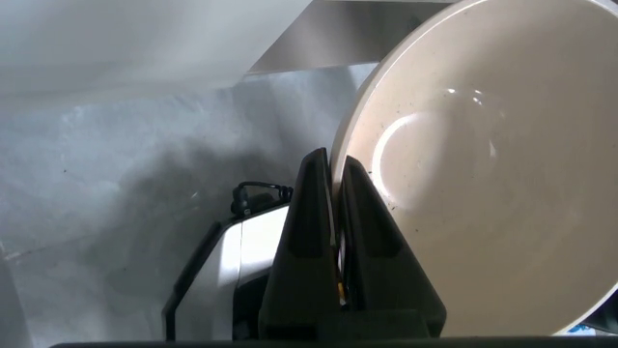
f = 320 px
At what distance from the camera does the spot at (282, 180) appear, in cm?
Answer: Maybe 77.1 centimeters.
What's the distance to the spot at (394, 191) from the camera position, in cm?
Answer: Somewhere near 16.1 centimeters.
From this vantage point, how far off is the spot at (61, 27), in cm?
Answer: 24.3 centimeters, roughly.
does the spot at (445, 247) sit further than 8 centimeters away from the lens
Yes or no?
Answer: yes
